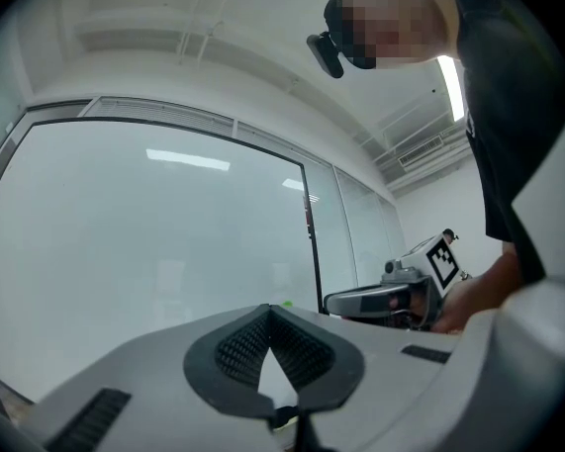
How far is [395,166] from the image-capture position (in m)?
2.88

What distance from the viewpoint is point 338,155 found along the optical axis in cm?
184.5

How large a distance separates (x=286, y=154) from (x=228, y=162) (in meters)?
0.92

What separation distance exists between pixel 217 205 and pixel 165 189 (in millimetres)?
142

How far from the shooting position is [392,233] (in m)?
2.21

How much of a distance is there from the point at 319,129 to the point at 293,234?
194.9 centimetres

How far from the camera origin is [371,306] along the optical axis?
0.15 meters

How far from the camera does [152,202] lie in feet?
0.94

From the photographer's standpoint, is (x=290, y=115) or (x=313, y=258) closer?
(x=313, y=258)

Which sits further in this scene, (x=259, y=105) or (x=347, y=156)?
(x=347, y=156)

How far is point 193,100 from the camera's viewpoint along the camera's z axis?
83.5 centimetres

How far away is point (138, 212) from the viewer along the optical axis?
0.851 feet

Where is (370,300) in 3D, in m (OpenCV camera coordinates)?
(0.103, 0.084, 0.149)

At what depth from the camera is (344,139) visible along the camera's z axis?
7.437 ft

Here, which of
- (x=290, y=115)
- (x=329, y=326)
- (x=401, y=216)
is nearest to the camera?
(x=329, y=326)

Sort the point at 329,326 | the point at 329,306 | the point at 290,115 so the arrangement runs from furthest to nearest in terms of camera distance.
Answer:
the point at 290,115
the point at 329,306
the point at 329,326

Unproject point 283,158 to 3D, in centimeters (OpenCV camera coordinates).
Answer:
(0.7, -27.7, 58.7)

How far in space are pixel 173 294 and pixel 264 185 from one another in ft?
1.34

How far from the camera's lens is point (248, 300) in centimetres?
34.5

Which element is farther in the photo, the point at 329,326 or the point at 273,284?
the point at 273,284

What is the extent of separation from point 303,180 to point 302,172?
4.3cm

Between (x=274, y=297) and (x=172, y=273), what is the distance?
0.869 ft

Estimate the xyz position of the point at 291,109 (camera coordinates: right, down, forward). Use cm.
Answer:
(13.5, -145.7, 160.6)
